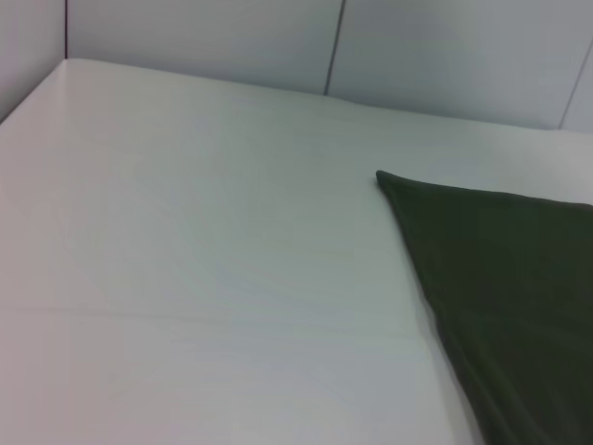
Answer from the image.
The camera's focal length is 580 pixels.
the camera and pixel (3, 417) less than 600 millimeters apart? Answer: Yep
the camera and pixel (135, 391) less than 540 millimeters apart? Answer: Yep
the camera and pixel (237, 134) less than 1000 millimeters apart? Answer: Yep
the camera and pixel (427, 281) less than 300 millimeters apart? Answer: Nope
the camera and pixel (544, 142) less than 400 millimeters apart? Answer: Nope
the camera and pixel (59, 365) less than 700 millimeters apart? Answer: Yep
